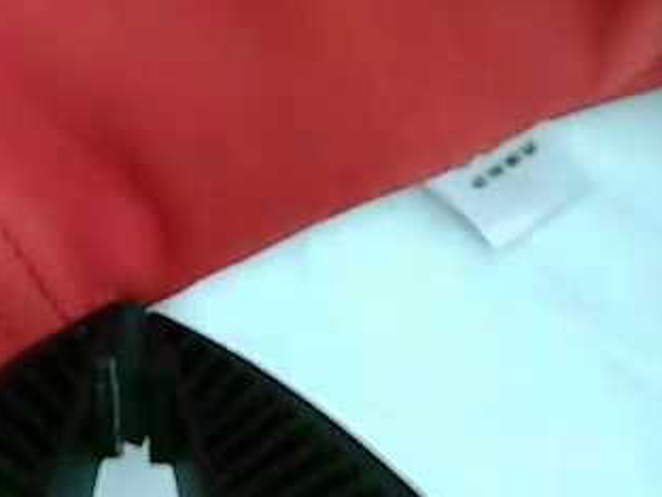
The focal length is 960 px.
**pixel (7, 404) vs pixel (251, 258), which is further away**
pixel (251, 258)

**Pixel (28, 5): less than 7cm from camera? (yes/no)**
no

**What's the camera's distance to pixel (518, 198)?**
approx. 13.0cm

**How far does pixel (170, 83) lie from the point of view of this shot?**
approx. 12.5cm

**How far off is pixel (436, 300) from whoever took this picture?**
approx. 13.3cm

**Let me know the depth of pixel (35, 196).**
approx. 12.3cm

